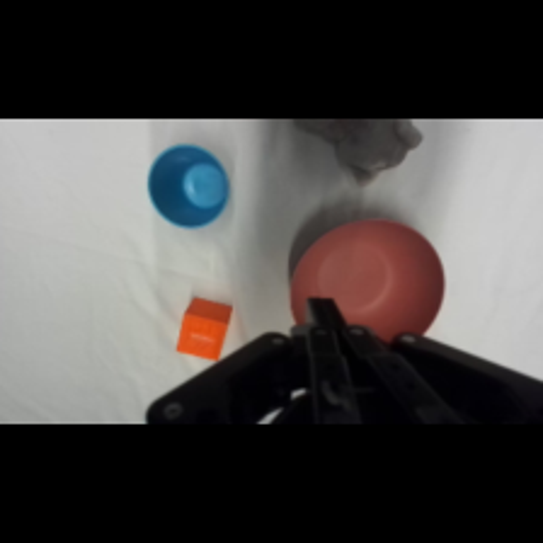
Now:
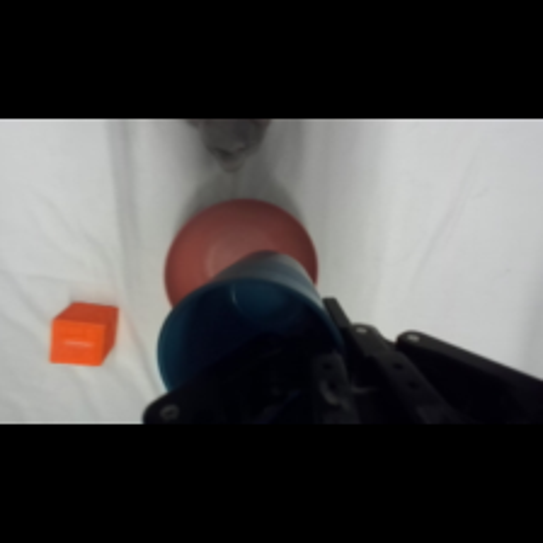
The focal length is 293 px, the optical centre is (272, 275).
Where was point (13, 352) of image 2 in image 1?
[139, 335]
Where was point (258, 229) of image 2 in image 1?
[375, 246]
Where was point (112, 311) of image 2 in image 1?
[227, 309]
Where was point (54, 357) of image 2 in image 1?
[180, 347]
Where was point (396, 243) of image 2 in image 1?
[520, 273]
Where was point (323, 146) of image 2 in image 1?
[458, 167]
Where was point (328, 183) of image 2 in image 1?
[456, 204]
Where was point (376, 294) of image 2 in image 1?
[489, 324]
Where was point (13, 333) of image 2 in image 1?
[141, 319]
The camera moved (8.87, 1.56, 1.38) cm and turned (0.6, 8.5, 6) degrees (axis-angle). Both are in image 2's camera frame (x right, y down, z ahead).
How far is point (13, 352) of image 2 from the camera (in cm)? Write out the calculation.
In image 1: (139, 335)
Lens distortion: small
Without the rotation = (139, 335) rotated by (-0.6, -8.5, -6) degrees = (90, 360)
Parallax in x = 90 − 13 = 77 px
Pixels from centre = 90 − 272 = -182 px
Depth = (focal length × move right − pixels from centre × move ahead) ÷ parallax = (293 × 8.87 − (-182) × 1.38) ÷ 77 = (2598.91 − (-251.16)) ÷ 77 = 2850.07 ÷ 77 = 37.0 cm
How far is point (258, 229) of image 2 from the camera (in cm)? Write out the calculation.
In image 1: (375, 246)
Lens distortion: small
Without the rotation = (375, 246) rotated by (-0.6, -8.5, -6) degrees = (325, 242)
Parallax in x = 325 − 258 = 67 px
Pixels from centre = 325 − 272 = 53 px
Depth = (focal length × move right − pixels from centre × move ahead) ÷ parallax = (293 × 8.87 − 53 × 1.38) ÷ 67 = (2598.91 − 73.14) ÷ 67 = 2525.77 ÷ 67 = 37.7 cm
